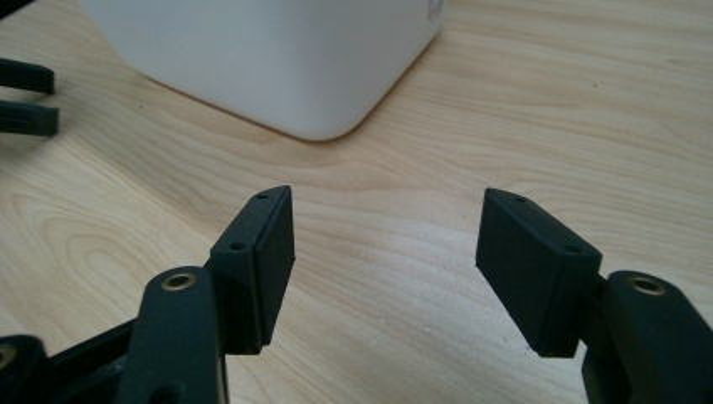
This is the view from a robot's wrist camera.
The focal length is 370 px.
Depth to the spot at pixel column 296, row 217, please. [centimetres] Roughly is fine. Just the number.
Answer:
21
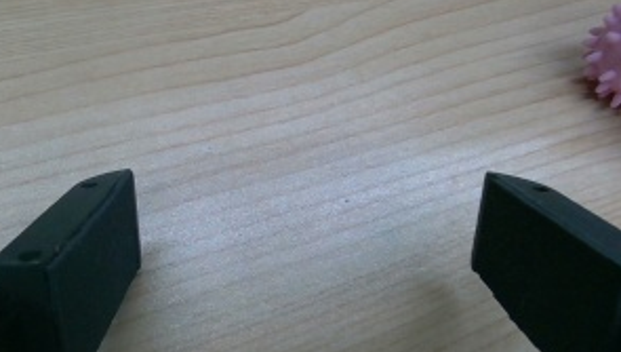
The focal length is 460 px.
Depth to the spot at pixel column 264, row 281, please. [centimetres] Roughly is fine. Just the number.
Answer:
11
